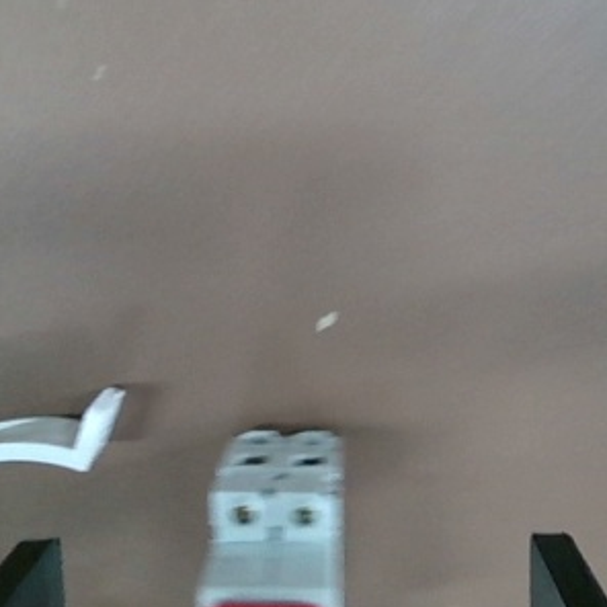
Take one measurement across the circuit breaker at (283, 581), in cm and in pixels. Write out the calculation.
Physical size: about 3.7 cm
Opposite edges: (201, 581), (341, 581)
Size in the image = 341 - 201 = 140 px
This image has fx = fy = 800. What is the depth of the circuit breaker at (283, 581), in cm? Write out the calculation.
Distance = focal length * physical size / size in the image = 800 * 3.7 / 140 = 21.1 cm
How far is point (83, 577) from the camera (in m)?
0.277
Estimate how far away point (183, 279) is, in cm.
25.3
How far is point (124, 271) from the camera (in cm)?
25.2
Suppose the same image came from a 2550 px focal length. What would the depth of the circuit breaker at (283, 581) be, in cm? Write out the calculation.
Distance = focal length * physical size / size in the image = 2550 * 3.7 / 140 = 67.4 cm
